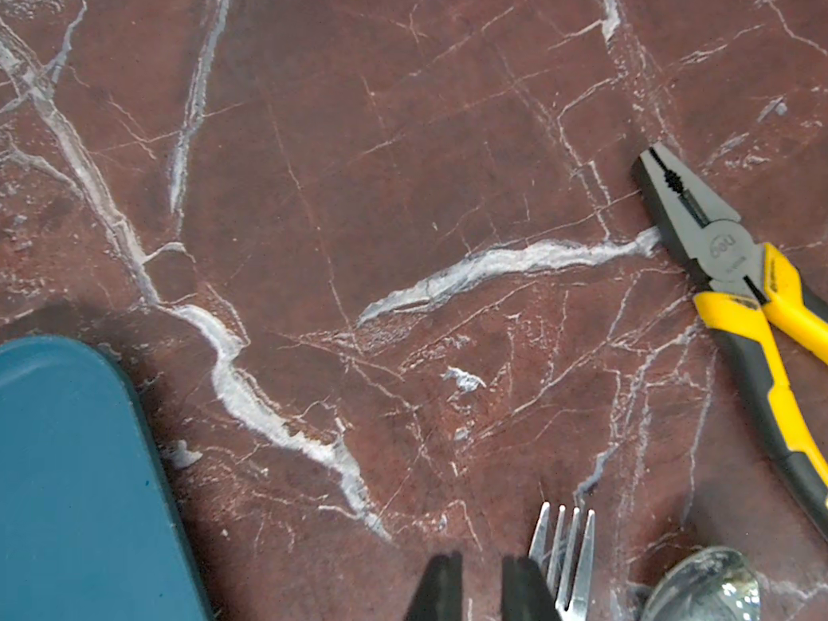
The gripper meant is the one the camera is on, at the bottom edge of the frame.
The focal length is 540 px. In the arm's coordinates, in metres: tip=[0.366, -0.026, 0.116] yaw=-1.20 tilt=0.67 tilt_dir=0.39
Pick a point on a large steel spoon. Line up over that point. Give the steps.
Large steel spoon: at (700, 619)
Going straight down, the gripper lands at: (484, 489)
Gap right in the image ≈ 0.069 m
Gap up in the image ≈ -0.033 m
Image right, in the arm's axes = (cos(yaw), sin(yaw)) = (cos(-1.20), sin(-1.20)) = (0.362, -0.932)
Image up, in the arm's axes = (-sin(yaw), cos(yaw)) = (0.932, 0.362)
Move = gap right · image right + gap up · image up = 0.069 · (0.362, -0.932) + (-0.033) · (0.932, 0.362) = (-0.006, -0.076) m
Target = tip + move = (0.366, -0.026) + (-0.006, -0.076) = (0.360, -0.102) m
Length of the move = √((-0.006)² + (-0.076)²) = 0.076 m
Lined up already (within 0.02 m)? 0.076 ≥ 0.02, so no
